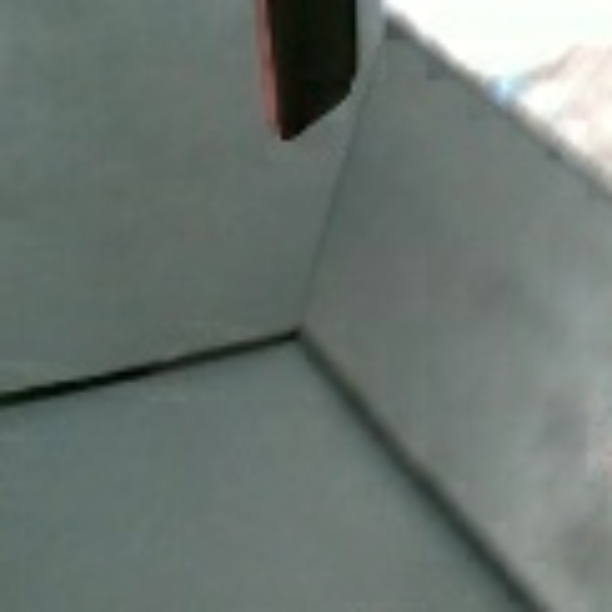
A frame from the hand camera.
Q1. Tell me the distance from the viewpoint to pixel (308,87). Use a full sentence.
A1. Pixel (308,87) has a depth from the camera of 0.145 meters.

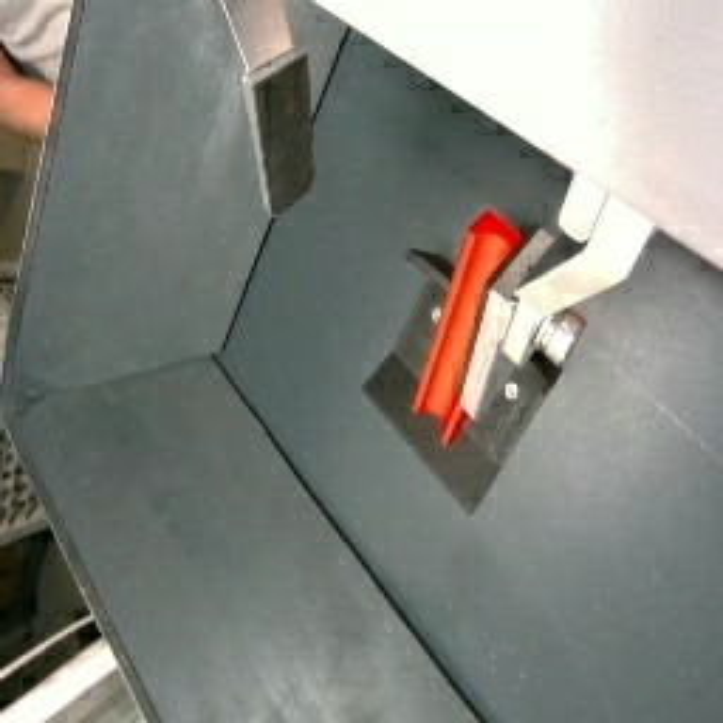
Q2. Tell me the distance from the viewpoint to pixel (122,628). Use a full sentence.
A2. Pixel (122,628) has a depth from the camera of 0.413 meters.

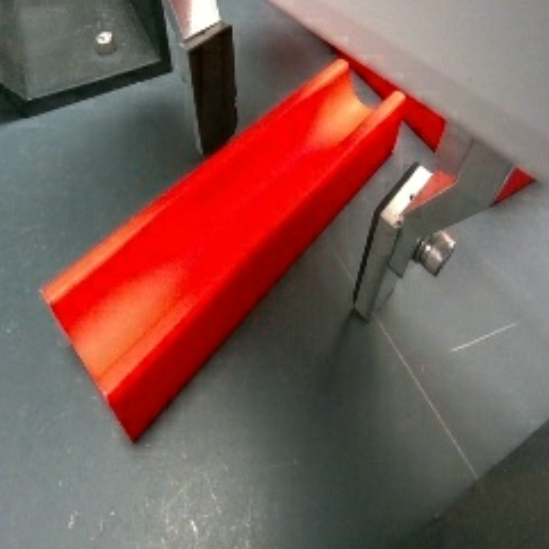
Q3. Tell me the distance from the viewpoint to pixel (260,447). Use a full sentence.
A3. Pixel (260,447) has a depth from the camera of 0.106 meters.

